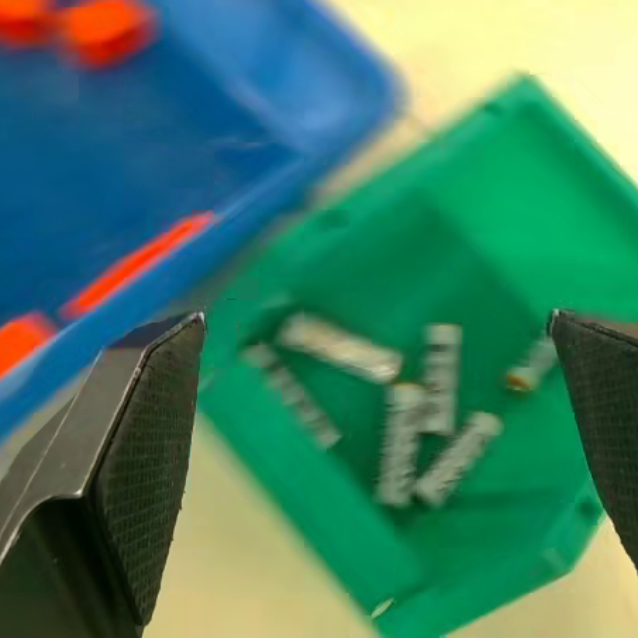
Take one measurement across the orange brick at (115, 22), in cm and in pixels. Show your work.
Real span ~ 4.1 cm
Edge pixels: (66, 49), (146, 7)
Span in the image = sqrt((146 - 66)**2 + (49 - 7)**2) = 90 px
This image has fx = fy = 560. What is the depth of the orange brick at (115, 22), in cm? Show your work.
Depth = focal length * real span / span in the image = 560 * 4.1 / 90 = 25.5 cm
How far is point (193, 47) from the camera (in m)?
0.248
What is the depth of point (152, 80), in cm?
24.4
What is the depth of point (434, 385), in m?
0.224
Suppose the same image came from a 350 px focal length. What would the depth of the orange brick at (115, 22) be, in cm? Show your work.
Depth = focal length * real span / span in the image = 350 * 4.1 / 90 = 15.9 cm
